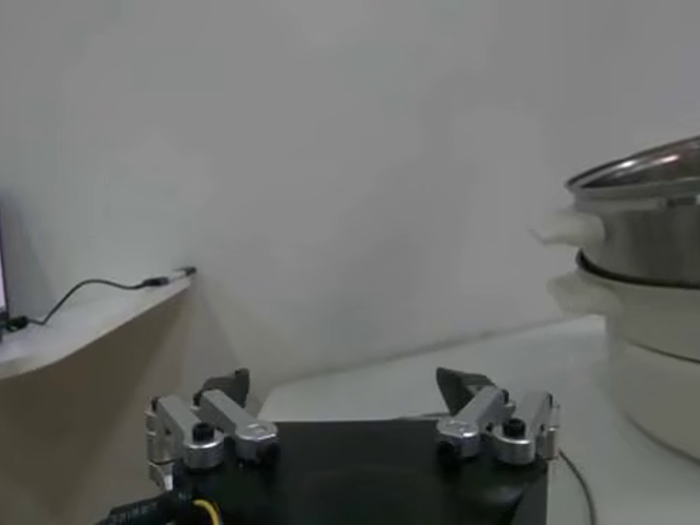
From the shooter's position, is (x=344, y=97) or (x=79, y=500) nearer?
(x=344, y=97)

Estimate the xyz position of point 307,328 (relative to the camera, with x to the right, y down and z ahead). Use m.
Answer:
(-0.069, 0.105, 0.739)

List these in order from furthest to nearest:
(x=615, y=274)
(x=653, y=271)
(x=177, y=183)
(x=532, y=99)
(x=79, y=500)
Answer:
1. (x=79, y=500)
2. (x=177, y=183)
3. (x=532, y=99)
4. (x=615, y=274)
5. (x=653, y=271)

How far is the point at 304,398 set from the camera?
65.8 centimetres

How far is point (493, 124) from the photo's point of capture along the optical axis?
657 mm

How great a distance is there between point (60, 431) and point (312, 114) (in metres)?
0.72

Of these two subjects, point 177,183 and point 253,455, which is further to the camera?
point 177,183

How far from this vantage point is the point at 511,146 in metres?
0.66

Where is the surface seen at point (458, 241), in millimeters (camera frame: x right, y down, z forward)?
(156, -30, 691)

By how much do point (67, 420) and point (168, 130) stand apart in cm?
55.4

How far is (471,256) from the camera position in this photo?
693 mm

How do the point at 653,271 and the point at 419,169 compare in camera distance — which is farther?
the point at 419,169

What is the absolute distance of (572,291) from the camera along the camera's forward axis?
0.41m

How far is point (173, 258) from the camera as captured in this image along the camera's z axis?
739 millimetres

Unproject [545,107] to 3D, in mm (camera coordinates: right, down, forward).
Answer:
(261, -207, 646)

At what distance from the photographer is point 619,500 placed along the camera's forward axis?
35.1 centimetres

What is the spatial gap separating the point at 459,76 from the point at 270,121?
0.896 ft

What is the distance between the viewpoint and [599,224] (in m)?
0.37

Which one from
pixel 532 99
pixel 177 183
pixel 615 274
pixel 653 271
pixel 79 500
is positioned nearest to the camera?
pixel 653 271

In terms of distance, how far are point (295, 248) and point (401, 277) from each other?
165 mm

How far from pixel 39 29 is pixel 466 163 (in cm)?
68.2

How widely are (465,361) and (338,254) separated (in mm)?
237

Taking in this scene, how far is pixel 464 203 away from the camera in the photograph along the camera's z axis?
680mm
